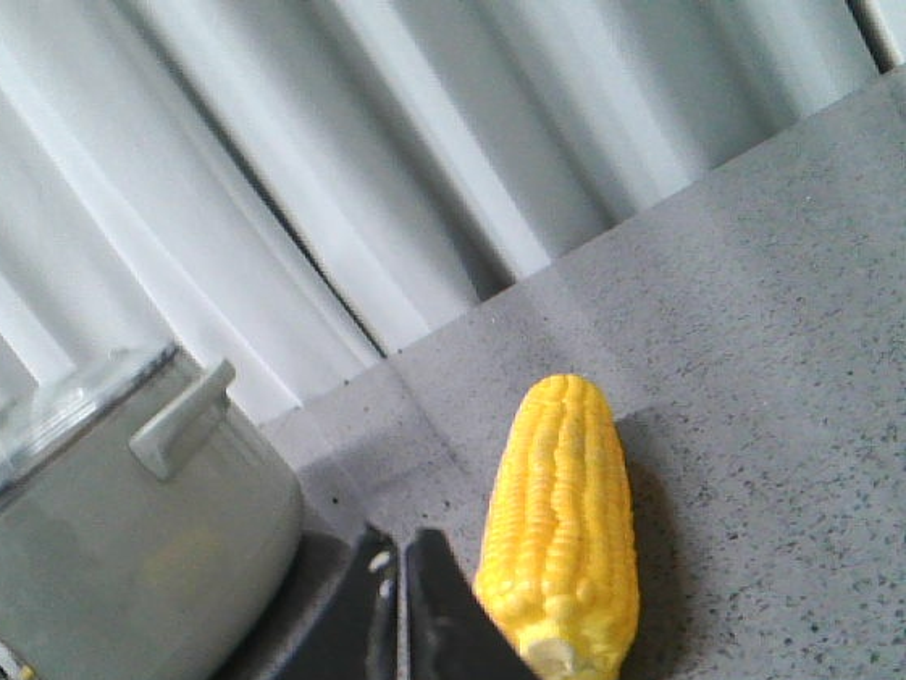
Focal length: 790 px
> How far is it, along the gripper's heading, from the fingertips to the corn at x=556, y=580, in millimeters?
around 86 millimeters
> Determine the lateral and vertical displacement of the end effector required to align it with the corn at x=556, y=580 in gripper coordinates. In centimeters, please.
4.5 centimeters to the right, 6.1 centimeters down
